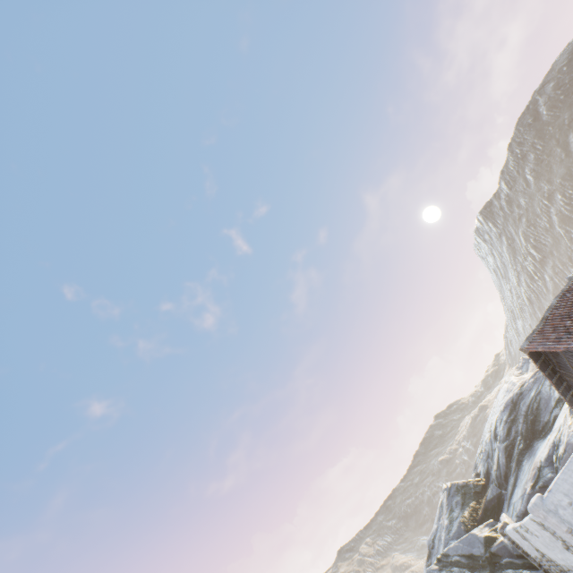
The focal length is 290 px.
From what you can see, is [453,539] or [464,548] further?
[453,539]

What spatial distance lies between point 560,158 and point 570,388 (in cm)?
9810

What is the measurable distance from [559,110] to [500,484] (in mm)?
100888

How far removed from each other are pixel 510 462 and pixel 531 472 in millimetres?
4453

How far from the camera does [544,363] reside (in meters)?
12.1

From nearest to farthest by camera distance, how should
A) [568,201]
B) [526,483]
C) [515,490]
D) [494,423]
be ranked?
[526,483]
[515,490]
[494,423]
[568,201]

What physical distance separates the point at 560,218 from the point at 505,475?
8550 centimetres

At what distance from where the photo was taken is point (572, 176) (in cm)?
7369

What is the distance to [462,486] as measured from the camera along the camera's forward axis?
994 inches

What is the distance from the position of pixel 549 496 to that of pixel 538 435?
14.0 meters

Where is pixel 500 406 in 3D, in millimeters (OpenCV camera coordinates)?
(20613, 11538, 27656)

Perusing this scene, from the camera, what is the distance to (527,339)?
12.1 meters

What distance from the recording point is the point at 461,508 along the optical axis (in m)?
23.5

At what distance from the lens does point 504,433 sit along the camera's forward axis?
24312mm

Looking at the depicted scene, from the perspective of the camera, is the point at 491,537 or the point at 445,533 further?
the point at 445,533

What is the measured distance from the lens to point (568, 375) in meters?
11.9

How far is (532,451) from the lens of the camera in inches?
838

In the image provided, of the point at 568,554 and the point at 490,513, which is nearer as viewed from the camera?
the point at 568,554

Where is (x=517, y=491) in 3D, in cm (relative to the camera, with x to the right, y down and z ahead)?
(1636, 1446, 2025)

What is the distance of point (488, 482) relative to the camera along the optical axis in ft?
83.3

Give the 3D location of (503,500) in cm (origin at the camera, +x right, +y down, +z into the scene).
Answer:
(1671, 1643, 2205)

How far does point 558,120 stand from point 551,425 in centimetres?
9645

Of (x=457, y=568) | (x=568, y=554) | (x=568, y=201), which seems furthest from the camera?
(x=568, y=201)
